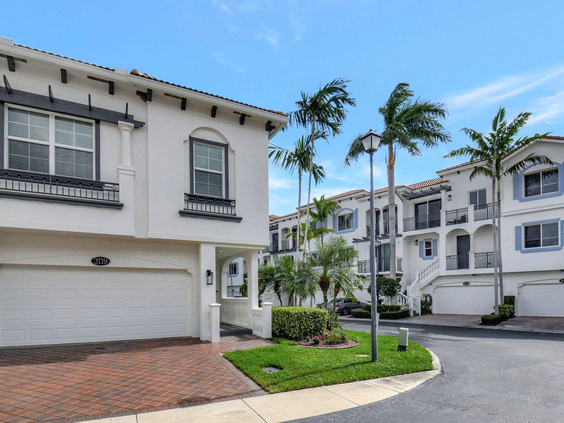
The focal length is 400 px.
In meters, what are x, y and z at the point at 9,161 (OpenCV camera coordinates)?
(-6.96, -1.27, 10.42)

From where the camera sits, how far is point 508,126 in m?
20.7

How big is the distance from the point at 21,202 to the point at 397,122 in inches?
787

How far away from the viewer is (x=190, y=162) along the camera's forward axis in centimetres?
1269

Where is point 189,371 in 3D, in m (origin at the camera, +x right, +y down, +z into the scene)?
(-1.99, 3.45, 8.59)

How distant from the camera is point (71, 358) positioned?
31.4 feet

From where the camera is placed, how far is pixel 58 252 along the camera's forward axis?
36.8ft

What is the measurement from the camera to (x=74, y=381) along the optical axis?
768 centimetres

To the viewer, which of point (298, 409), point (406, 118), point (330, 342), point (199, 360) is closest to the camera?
point (298, 409)

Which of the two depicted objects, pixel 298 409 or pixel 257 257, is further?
pixel 257 257

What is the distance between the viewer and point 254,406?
21.4 ft

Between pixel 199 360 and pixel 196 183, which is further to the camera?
pixel 196 183

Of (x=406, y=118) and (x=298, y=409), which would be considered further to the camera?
(x=406, y=118)

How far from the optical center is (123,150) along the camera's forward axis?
1164 cm

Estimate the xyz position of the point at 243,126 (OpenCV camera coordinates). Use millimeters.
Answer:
(-1312, -2903, 13751)

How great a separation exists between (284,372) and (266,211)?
654cm

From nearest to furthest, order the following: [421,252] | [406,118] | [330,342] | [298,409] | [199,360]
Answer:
[298,409], [199,360], [330,342], [406,118], [421,252]

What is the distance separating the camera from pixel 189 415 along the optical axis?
6.10m

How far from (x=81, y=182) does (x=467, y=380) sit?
10.7 meters

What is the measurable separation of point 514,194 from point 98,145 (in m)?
23.4

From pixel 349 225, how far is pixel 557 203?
15996 millimetres

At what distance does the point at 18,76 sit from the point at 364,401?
37.3 feet

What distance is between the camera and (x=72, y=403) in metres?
6.56
